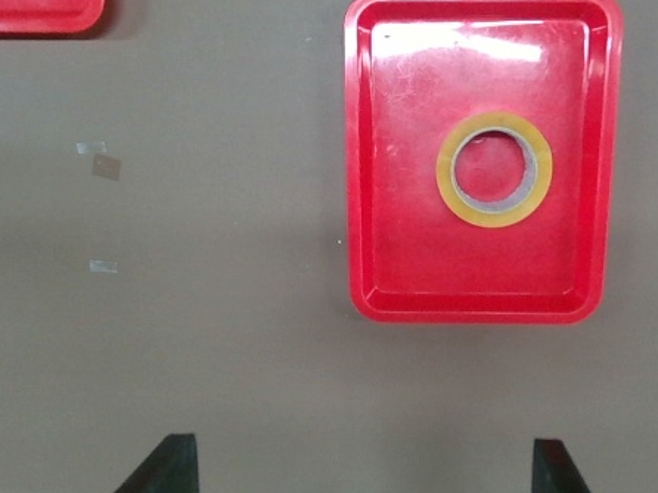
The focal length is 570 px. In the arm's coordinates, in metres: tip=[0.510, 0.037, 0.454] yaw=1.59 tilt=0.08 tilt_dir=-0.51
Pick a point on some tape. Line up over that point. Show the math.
Tape: at (484, 213)
Where the gripper would land: (411, 219)
Gap right in the picture ≈ 0.074 m
Gap up in the picture ≈ 0.012 m
Picture right, in the arm's axes = (cos(yaw), sin(yaw)) = (cos(1.59), sin(1.59)) = (-0.019, 1.000)
Picture up, in the arm's axes = (-sin(yaw), cos(yaw)) = (-1.000, -0.019)
Move = gap right · picture right + gap up · picture up = 0.074 · (-0.019, 1.000) + 0.012 · (-1.000, -0.019) = (-0.013, 0.074) m
Goal = tip + move = (0.510, 0.037) + (-0.013, 0.074) = (0.497, 0.111) m
Length of the move = √((-0.013)² + 0.074²) = 0.075 m
Lined up already (within 0.02 m)? 0.075 ≥ 0.02, so no
